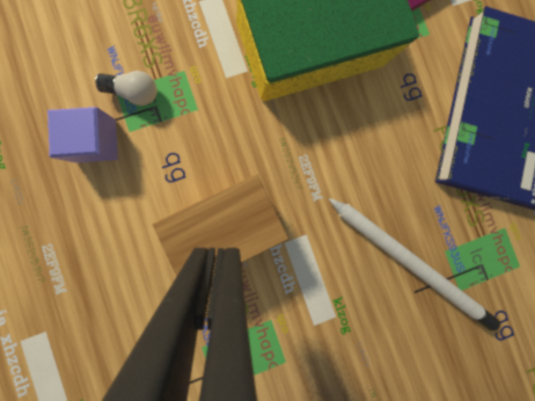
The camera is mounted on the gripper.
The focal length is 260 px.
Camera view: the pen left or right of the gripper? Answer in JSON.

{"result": "right"}

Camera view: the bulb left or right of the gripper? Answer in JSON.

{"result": "left"}

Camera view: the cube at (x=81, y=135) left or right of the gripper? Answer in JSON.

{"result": "left"}

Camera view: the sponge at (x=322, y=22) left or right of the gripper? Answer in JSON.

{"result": "right"}

